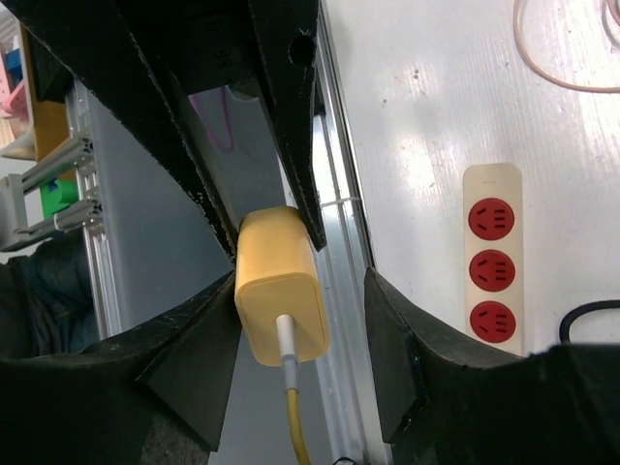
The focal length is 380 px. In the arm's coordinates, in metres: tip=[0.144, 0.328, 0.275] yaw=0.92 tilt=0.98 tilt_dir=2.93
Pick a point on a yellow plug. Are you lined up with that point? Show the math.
Yellow plug: at (276, 285)
Spot straight below the gripper: (458, 244)
Error right in the image ≈ 0.011 m, after correcting for the viewing angle (in raw pixels, the point is left of the landing spot)
Error up in the image ≈ 0.002 m
Image right, in the arm's axes = (cos(yaw), sin(yaw)) = (cos(0.92), sin(0.92)) = (0.606, 0.796)
Image up, in the arm's axes = (-sin(yaw), cos(yaw)) = (-0.796, 0.606)
Move = error right · image right + error up · image up = 0.011 · (0.606, 0.796) + 0.002 · (-0.796, 0.606) = (0.005, 0.010) m
Target = tip + move = (0.144, 0.328) + (0.005, 0.010) = (0.149, 0.338) m
Distance to move = √(0.005² + 0.010²) = 0.011 m
Lined up (within 0.02 m)? 0.011 < 0.02, so yes
